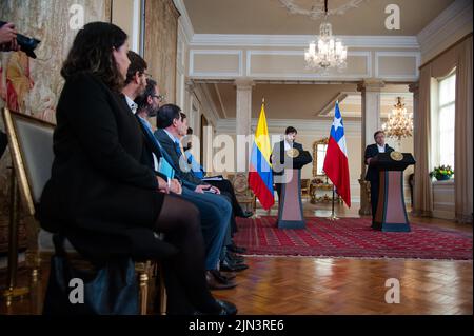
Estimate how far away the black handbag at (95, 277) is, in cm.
114.3
